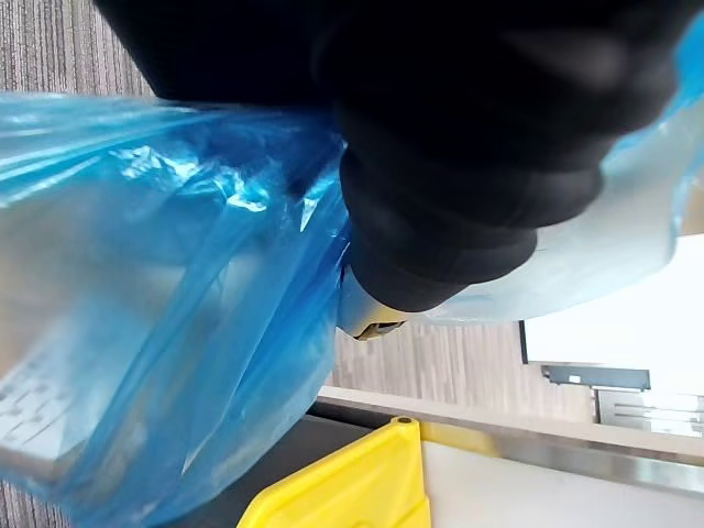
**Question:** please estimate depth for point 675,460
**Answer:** 32.4 cm

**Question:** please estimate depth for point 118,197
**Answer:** 10.0 cm

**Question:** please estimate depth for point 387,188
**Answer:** 6.0 cm

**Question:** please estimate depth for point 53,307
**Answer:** 10.1 cm

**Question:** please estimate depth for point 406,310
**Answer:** 9.1 cm

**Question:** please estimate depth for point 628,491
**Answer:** 34.4 cm

